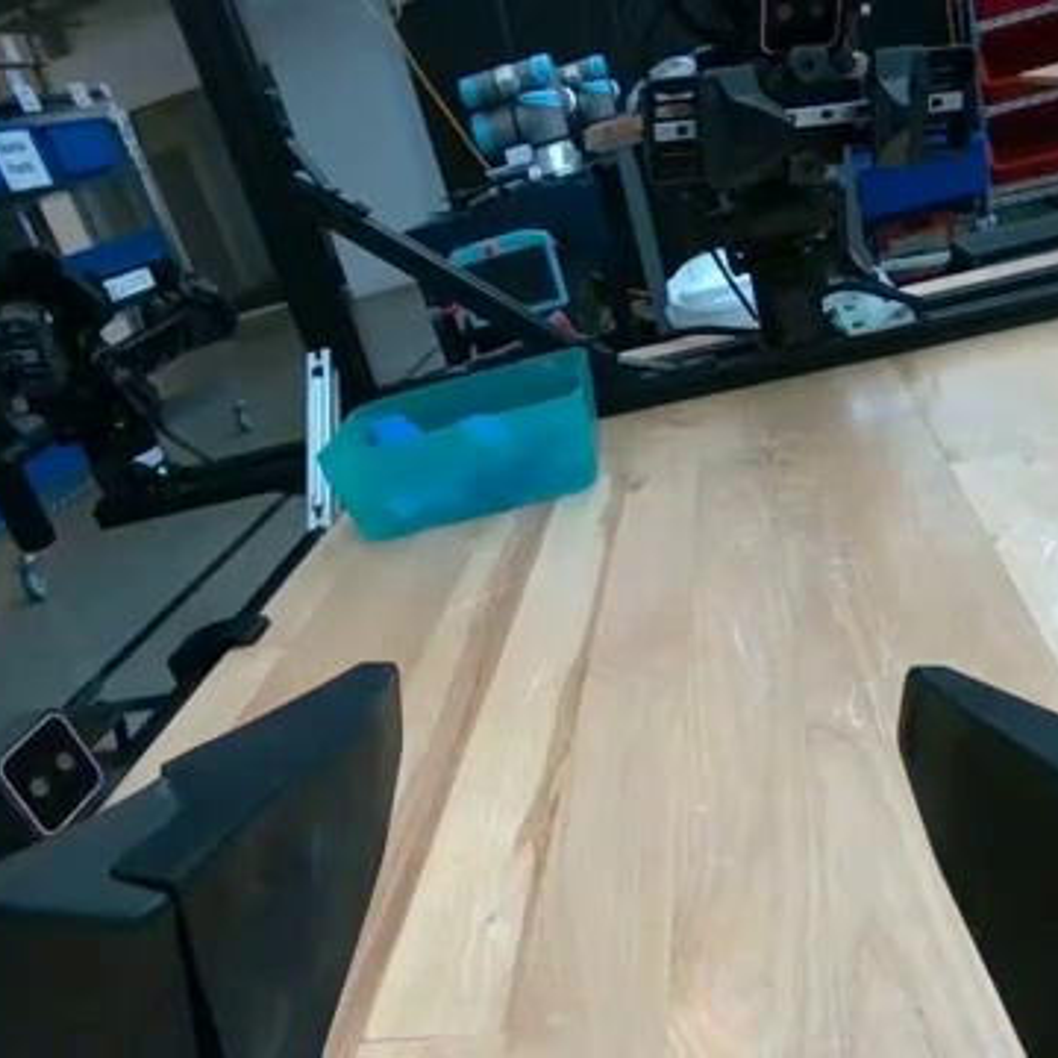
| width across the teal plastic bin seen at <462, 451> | 18 centimetres. |
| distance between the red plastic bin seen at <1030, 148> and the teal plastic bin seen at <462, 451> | 403 centimetres. |
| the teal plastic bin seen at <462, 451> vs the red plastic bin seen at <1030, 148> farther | The red plastic bin. |
